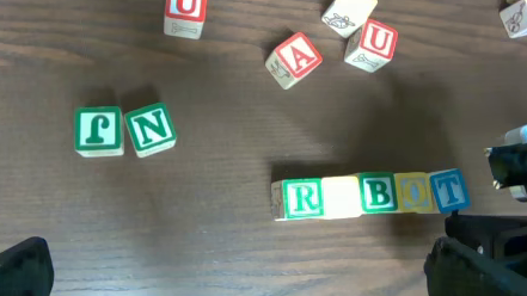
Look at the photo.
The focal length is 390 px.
Q: A box must be placed so both the yellow block located at (412, 184) and the green cube located at (98, 134) are to its right in the image. Which one should it sit just beside, the green cube located at (98, 134) or the yellow block located at (412, 184)?
A: The green cube
Q: If the camera had to face away from the yellow block located at (412, 184), which way would it rotate, left or right?
A: Left
Q: Would a rightward sideways sweep of the gripper, in the camera's view, be the direction that could clip the green cube located at (98, 134)?
A: No
Q: Plotting raw top-origin pixel (x, y) centers on a standard y-up chart, which point sits nearer the chart's top, the yellow block located at (412, 184) or the green cube located at (98, 134)?
A: The yellow block
